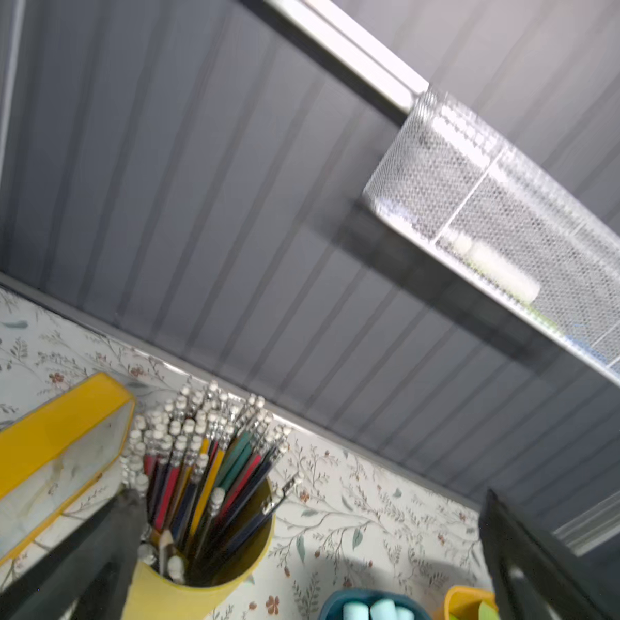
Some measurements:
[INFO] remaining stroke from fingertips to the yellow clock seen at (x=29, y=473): 0.11 meters
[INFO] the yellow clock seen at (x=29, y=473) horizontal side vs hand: Left
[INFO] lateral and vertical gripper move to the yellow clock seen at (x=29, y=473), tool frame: Left: 0.20 meters; down: 0.12 meters
